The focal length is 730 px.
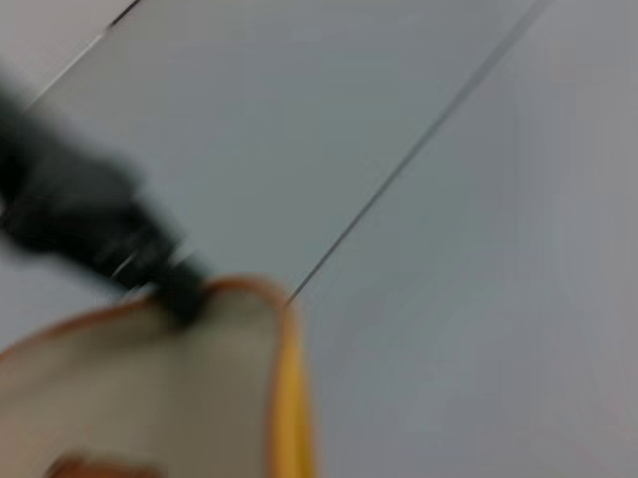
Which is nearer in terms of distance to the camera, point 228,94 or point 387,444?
point 387,444

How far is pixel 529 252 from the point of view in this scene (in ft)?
2.172

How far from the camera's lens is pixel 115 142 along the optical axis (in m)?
0.814

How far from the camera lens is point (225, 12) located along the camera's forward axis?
34.55 inches

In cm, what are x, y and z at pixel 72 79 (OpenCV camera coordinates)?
(-28.8, -18.6, 86.7)

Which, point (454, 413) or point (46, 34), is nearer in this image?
point (454, 413)

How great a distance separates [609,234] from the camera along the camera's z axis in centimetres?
65.4

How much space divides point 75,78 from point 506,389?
1.974 ft

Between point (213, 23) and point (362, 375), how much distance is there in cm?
47.0

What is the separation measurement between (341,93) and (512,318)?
313 mm

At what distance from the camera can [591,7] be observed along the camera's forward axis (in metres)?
0.778

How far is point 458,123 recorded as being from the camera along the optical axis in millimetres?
744

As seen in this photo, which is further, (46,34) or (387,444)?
(46,34)

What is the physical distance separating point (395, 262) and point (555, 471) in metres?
0.228

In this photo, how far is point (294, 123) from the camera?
78.5cm

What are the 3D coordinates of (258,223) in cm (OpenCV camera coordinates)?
(-6.1, -1.5, 73.4)

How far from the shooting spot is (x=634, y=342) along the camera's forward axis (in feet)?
1.986

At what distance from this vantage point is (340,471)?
60.8 centimetres

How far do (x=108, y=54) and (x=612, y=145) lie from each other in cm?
57.2

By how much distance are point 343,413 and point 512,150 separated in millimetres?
305

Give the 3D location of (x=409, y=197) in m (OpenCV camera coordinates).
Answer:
(0.089, -0.041, 0.715)
